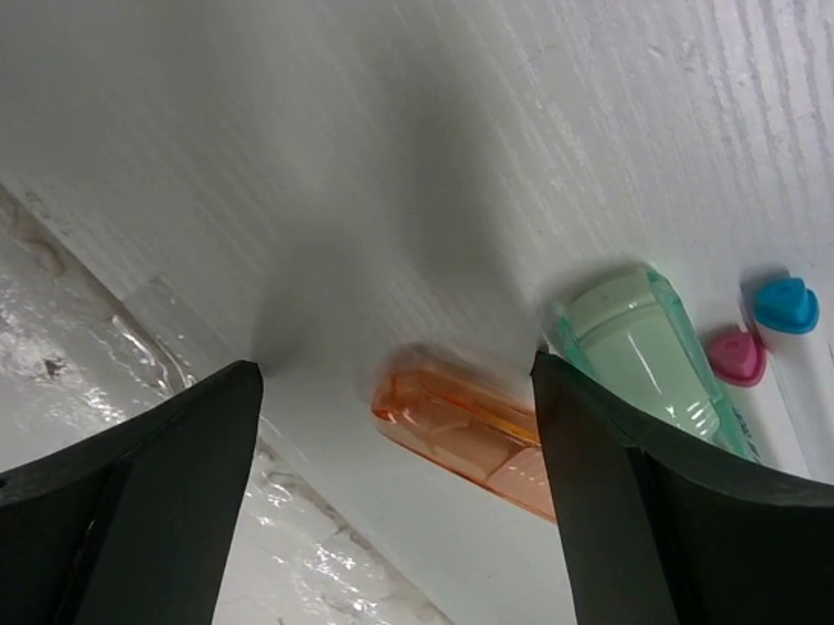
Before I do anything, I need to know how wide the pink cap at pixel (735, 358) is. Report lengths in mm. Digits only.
11
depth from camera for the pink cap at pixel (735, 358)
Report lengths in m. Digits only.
0.140
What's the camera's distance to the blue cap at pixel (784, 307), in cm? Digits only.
13.2
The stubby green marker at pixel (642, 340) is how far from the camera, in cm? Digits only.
13.2
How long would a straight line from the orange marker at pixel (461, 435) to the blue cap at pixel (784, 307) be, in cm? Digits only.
7.9
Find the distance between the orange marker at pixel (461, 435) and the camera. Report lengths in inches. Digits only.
5.9
